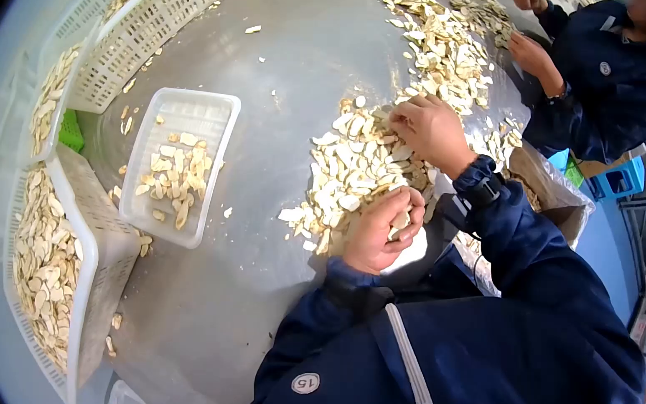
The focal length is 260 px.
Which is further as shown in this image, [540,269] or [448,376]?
[540,269]

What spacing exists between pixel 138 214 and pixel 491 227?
0.59 m

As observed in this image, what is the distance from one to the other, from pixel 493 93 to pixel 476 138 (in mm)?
138

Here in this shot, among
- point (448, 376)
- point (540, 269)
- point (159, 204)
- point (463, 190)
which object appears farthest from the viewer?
point (159, 204)

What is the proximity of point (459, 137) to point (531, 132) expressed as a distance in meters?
0.45

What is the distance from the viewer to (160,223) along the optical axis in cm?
39.9

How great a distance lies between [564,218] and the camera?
576 mm

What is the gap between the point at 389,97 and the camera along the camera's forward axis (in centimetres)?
43.0

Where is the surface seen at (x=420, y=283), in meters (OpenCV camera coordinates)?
(0.160, 0.136, 0.390)

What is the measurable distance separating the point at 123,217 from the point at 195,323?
0.24 meters

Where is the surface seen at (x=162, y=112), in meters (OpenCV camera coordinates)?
(-0.323, -0.177, 0.418)

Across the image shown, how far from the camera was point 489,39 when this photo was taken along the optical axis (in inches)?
17.86

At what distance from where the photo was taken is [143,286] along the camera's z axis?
0.39 m

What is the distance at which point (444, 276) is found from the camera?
15.05 inches

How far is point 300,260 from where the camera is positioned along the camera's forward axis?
0.40m

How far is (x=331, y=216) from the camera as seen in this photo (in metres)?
0.40

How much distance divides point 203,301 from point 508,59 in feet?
2.82

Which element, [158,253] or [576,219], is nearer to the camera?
[158,253]

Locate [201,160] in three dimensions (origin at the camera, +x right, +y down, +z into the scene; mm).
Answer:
(-205, -70, 396)

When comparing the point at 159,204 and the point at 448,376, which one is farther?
the point at 159,204

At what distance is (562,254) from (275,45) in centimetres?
59.3

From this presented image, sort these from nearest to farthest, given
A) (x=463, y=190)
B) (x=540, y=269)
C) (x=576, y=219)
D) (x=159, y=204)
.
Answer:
(x=540, y=269) < (x=463, y=190) < (x=159, y=204) < (x=576, y=219)

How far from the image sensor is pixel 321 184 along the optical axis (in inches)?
15.77
